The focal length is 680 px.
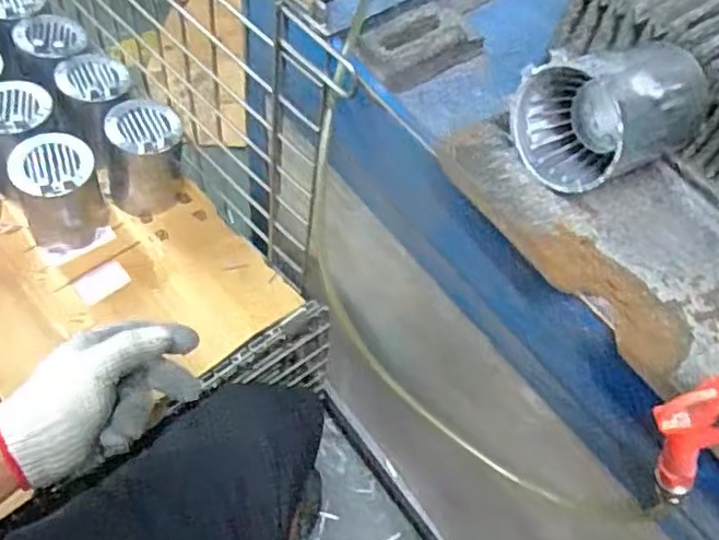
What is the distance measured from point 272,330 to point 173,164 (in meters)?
0.25

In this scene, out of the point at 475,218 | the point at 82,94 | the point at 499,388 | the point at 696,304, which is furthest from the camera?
the point at 82,94

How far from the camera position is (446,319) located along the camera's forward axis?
0.70m

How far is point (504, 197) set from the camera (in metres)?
0.51

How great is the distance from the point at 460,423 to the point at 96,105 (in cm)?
55.0

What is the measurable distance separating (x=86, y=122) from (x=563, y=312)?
569mm

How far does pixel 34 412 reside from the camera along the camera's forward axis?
48.4 cm

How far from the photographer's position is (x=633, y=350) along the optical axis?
46.9 centimetres

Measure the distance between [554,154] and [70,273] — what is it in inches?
21.64

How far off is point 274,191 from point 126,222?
8.51 inches

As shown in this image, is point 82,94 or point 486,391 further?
point 82,94

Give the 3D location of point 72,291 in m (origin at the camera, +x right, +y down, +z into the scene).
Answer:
(-0.330, 0.025, 0.766)

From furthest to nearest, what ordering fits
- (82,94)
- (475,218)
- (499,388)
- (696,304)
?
(82,94) > (499,388) > (475,218) > (696,304)

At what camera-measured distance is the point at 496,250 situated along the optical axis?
54.7 centimetres

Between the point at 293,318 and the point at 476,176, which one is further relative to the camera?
the point at 293,318

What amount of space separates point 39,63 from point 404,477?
0.77 metres

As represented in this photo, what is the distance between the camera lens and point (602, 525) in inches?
24.87

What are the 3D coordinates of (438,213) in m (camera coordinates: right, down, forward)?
(0.068, -0.049, 0.600)

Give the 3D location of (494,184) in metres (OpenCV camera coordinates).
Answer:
(0.098, -0.063, 0.512)

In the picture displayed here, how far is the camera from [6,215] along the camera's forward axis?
0.79 m

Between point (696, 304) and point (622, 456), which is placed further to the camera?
point (622, 456)

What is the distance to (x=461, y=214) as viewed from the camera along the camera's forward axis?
56.9 cm

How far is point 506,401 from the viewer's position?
671 millimetres
